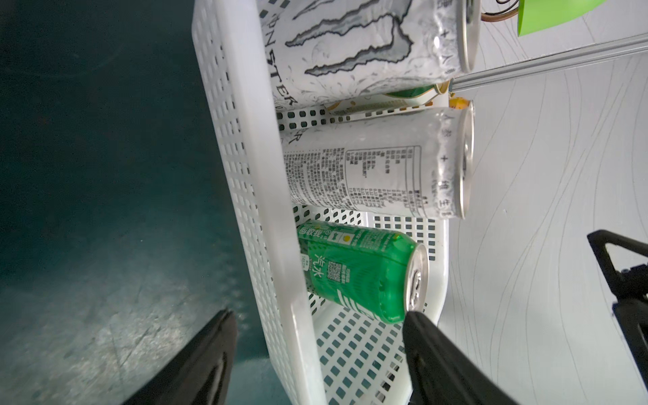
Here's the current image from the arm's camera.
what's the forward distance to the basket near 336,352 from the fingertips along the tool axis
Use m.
0.074m.

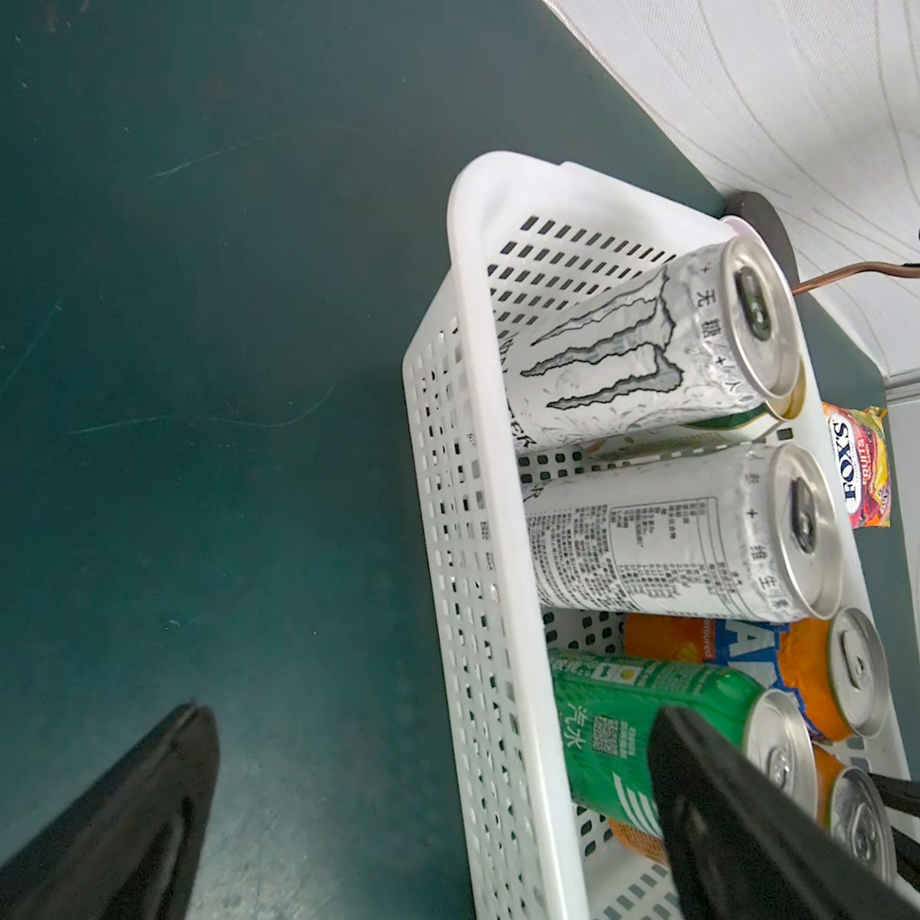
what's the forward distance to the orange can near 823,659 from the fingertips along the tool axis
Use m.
0.100m.

